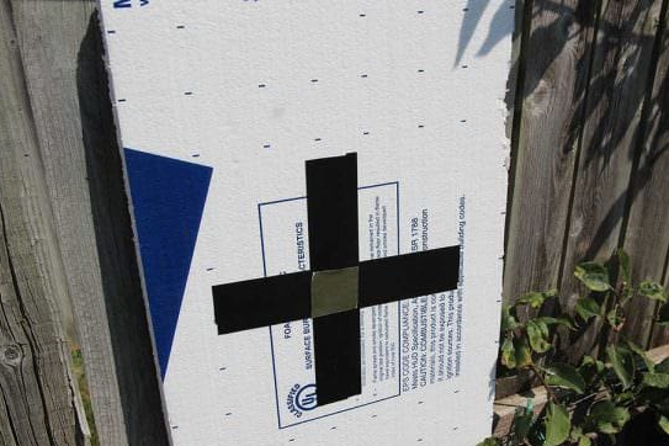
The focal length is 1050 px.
**Question:** Pick the farther one: the black tape cross near 325,258 or the green leaf near 556,425.
**Answer:** That's the green leaf.

**Question:** Estimate depth: point 14,322. Use meters.
**Answer:** About 1.23 m.

**Question:** What depth would a depth sensor at the camera report for point 271,243? Use meters.
**Answer:** Somewhere near 1.24 m.

**Question:** Depth to point 610,259, please. Use meters.
**Answer:** It's 1.62 m away.

**Question:** What depth would a depth sensor at the camera report for point 572,116? Use meters.
**Answer:** 1.45 m.

